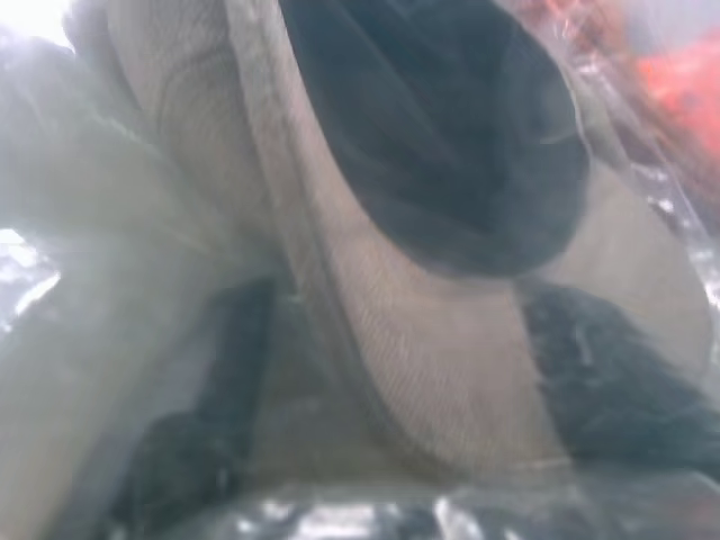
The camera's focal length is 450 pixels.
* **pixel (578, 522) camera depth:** 8.2 cm
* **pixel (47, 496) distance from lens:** 11.4 cm
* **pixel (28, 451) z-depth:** 11.2 cm
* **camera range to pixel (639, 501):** 8.8 cm
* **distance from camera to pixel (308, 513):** 9.8 cm
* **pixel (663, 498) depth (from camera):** 8.9 cm
